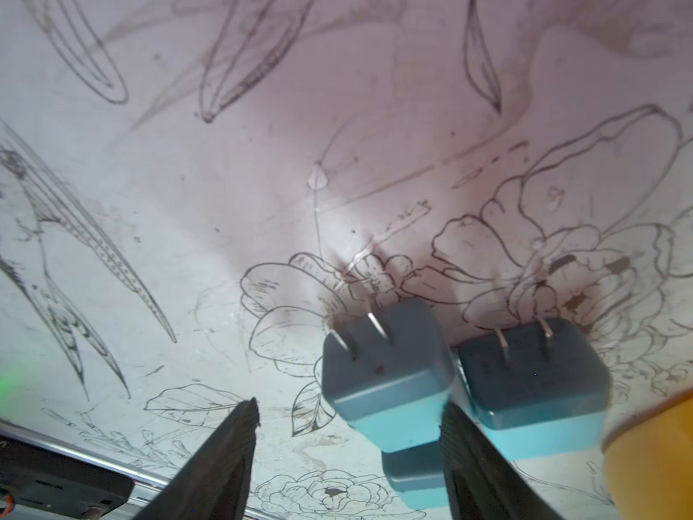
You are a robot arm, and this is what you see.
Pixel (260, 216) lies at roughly 0.088 m from the camera.
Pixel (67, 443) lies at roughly 0.178 m from the camera.
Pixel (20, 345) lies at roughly 0.126 m from the camera.
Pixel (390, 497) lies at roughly 0.214 m from the camera.
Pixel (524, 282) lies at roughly 0.099 m from the camera.
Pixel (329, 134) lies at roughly 0.074 m from the camera.
